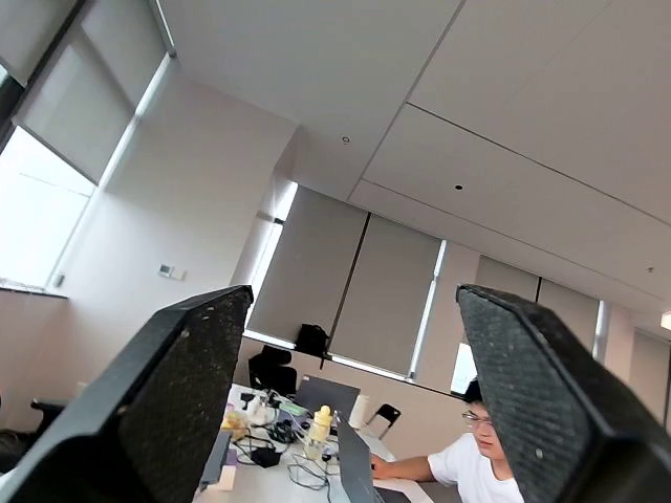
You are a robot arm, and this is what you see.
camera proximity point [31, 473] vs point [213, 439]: Point [31, 473]
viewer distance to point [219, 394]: 3.3 inches
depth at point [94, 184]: 85.0 inches
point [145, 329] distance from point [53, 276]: 106.4 inches
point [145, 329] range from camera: 2.6 inches
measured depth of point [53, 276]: 80.4 inches
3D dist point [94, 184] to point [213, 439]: 108.1 inches
